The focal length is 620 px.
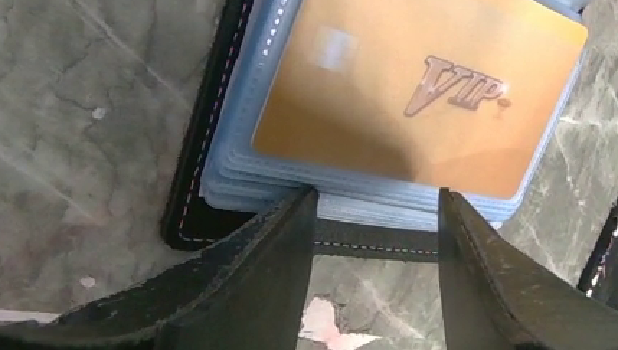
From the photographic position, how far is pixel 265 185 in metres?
0.141

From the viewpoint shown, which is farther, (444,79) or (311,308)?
(311,308)

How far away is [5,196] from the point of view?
123 mm

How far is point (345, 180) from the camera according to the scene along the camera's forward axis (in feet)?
0.487

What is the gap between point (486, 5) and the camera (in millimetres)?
142

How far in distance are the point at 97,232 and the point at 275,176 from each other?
3.8 cm

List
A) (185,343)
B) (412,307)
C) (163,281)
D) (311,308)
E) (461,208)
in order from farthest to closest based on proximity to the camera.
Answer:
(412,307), (311,308), (461,208), (163,281), (185,343)

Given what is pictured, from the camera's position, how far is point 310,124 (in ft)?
0.448

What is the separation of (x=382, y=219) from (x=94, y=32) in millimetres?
82

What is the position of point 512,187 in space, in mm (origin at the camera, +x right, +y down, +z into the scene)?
(59, 4, 174)

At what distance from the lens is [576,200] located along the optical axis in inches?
9.03

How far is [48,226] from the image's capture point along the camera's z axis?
129 millimetres

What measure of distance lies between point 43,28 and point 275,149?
49mm

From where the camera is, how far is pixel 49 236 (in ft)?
0.427

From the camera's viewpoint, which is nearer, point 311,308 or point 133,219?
point 133,219

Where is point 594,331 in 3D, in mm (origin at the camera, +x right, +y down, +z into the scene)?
(31, 17, 66)

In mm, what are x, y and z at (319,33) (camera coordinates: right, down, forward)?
(2, -29, 128)

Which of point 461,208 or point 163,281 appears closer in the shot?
point 163,281

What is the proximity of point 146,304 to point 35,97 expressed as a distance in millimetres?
55

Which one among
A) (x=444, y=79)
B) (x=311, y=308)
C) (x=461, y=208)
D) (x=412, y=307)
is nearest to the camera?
(x=461, y=208)

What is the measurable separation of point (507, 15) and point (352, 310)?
94 mm

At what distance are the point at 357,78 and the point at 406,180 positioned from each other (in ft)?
0.108

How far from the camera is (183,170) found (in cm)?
13.8
